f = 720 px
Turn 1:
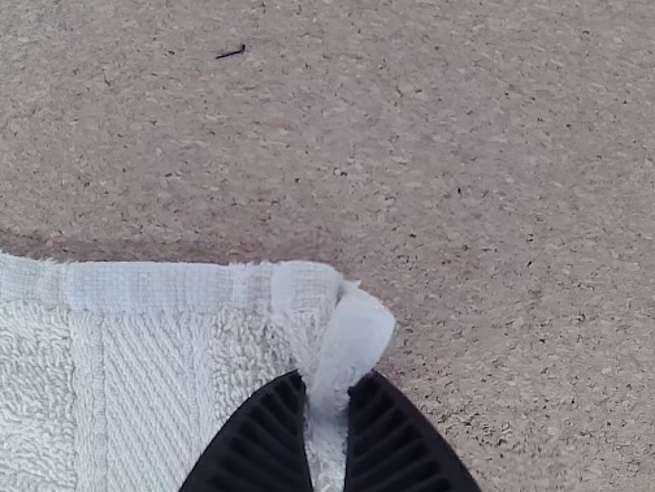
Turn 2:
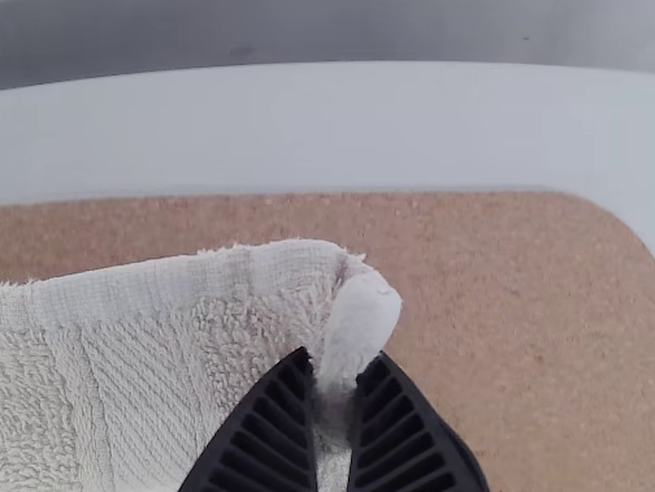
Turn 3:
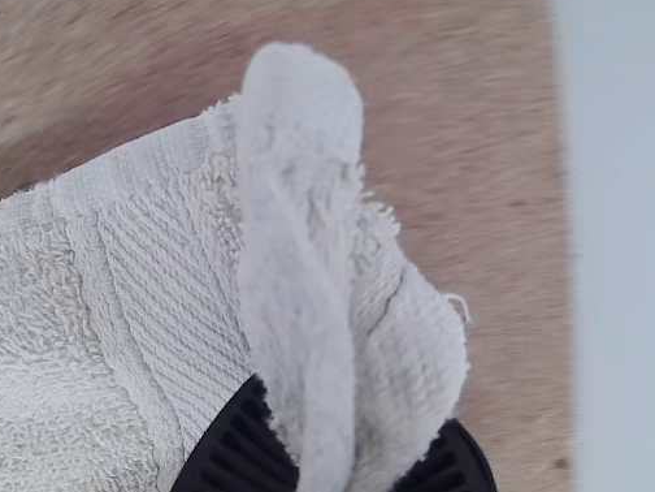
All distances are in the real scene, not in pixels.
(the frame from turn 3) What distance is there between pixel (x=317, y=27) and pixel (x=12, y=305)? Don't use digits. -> eight centimetres
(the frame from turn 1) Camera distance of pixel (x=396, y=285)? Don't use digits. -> thirteen centimetres
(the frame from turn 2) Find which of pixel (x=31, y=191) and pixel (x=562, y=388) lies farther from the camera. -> pixel (x=31, y=191)
